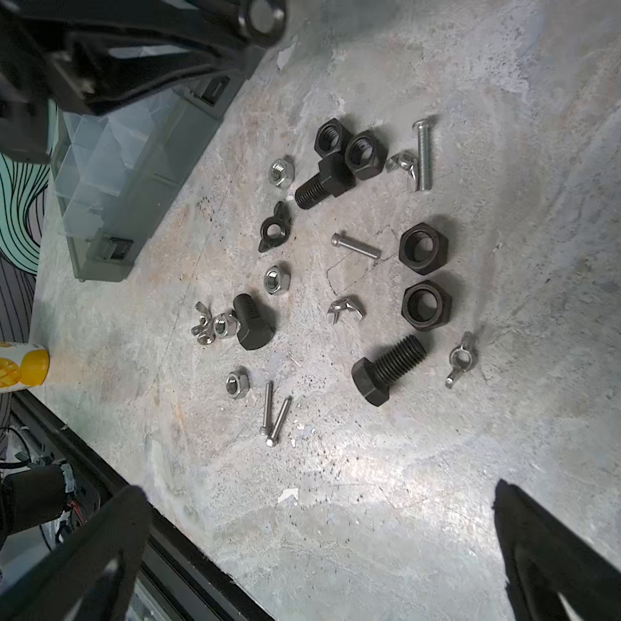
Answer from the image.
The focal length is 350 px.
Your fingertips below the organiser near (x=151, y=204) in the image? yes
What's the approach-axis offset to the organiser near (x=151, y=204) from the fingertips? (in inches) 11.9 in
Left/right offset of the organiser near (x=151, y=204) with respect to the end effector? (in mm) 167 mm to the left
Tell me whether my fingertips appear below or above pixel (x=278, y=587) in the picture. above
